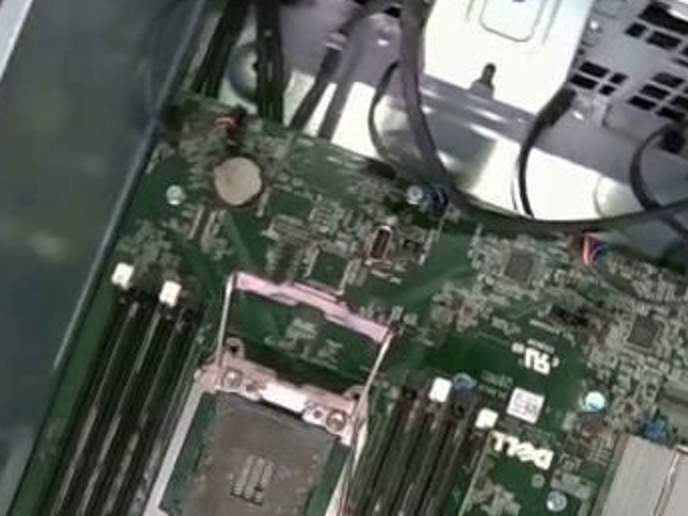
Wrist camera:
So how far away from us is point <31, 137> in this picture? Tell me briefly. Estimated at 225 mm.
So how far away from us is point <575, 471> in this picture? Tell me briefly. Estimated at 324 mm.
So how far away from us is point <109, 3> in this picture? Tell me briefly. Estimated at 248 mm.
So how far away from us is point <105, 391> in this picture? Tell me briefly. Estimated at 324 mm.
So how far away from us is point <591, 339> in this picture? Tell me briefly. Estimated at 332 mm.
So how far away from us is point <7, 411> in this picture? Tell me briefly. Estimated at 289 mm.
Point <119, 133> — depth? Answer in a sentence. Its depth is about 303 mm.
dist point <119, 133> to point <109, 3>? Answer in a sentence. I'd say 65 mm.
